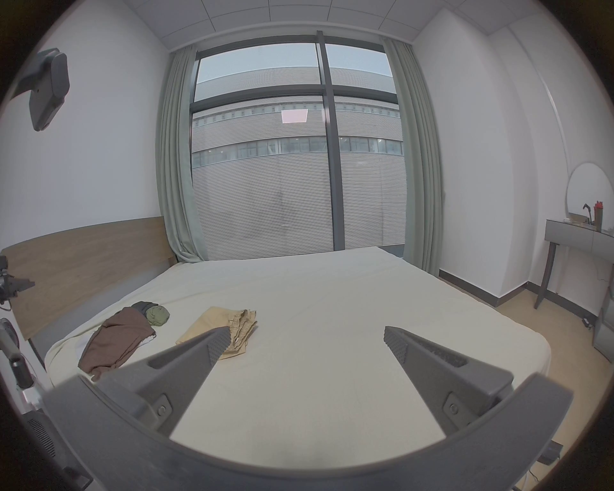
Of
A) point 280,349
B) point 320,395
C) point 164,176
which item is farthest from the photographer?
point 164,176

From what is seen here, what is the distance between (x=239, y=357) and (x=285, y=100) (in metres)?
1.98

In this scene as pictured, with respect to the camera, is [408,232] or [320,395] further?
[408,232]

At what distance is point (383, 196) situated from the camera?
1.50 metres

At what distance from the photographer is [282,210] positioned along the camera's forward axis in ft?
5.07

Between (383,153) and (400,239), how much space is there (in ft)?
2.92

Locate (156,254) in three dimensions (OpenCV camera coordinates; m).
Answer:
(-1.269, 0.072, 1.113)

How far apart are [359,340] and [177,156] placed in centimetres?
184.8

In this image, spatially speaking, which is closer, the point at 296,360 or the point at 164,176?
the point at 296,360

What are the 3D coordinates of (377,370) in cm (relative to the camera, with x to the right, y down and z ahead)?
(18.0, 31.5, 33.7)

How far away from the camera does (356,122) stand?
4.472 ft

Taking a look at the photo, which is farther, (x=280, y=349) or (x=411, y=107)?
(x=411, y=107)

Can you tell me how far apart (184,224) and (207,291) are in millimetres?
855

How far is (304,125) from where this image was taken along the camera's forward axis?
1389 mm

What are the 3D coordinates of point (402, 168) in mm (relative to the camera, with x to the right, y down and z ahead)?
(980, -792, 1450)

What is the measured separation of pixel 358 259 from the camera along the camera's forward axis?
123.1 cm

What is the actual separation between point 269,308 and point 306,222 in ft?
3.48

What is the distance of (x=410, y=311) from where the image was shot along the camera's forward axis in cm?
54.9

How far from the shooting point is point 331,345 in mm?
450

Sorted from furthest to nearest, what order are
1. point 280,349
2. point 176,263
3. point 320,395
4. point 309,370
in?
point 176,263, point 280,349, point 309,370, point 320,395

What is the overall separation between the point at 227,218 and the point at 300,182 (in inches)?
30.85

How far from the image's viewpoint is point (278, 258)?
1407 millimetres

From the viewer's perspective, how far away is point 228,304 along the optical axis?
0.70m
